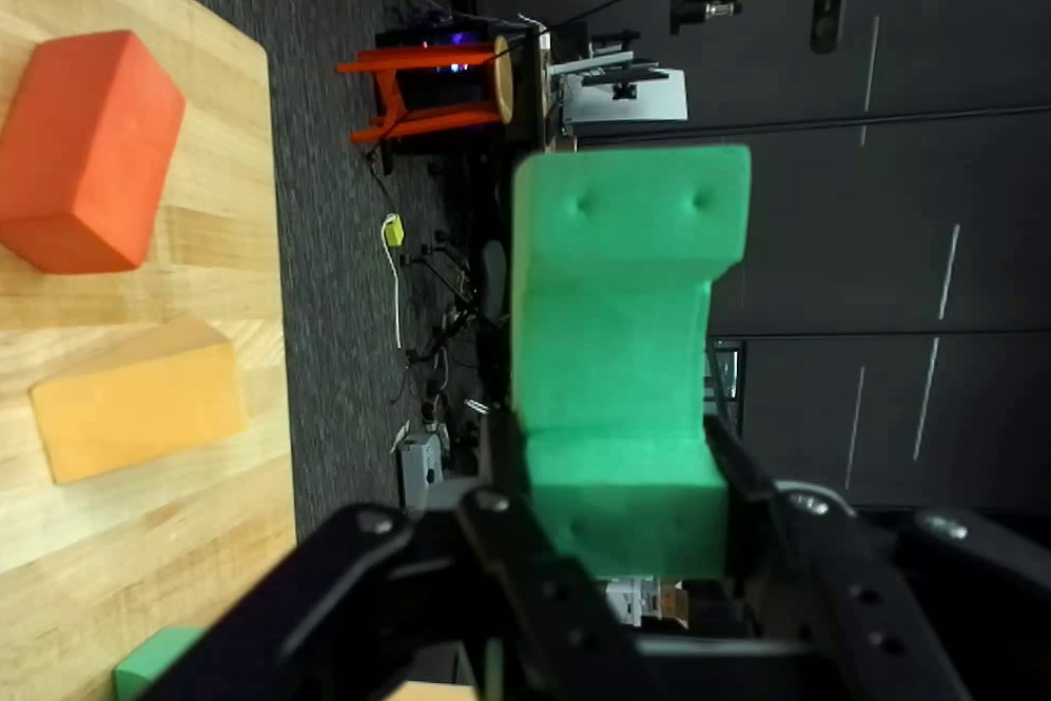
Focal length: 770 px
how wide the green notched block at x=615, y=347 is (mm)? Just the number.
38
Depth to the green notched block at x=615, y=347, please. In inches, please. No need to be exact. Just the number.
6
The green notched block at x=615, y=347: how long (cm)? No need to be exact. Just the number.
8
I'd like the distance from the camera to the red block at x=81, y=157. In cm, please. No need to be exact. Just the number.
24
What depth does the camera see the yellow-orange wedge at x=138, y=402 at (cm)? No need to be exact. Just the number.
28
